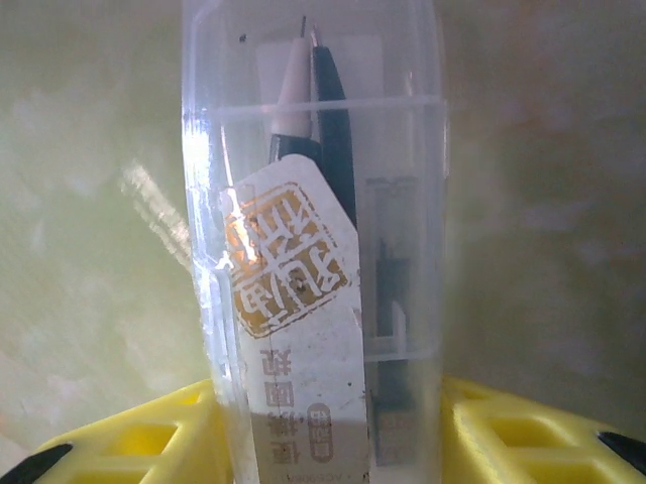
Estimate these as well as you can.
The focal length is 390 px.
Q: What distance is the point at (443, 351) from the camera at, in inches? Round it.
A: Maybe 4 inches.
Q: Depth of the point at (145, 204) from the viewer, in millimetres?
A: Approximately 97 millimetres.
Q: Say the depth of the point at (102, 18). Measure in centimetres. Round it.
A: About 9 centimetres.
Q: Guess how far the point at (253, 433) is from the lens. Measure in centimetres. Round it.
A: About 7 centimetres from the camera.
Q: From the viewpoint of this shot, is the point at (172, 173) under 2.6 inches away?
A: No.
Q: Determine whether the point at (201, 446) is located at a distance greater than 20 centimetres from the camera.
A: No.
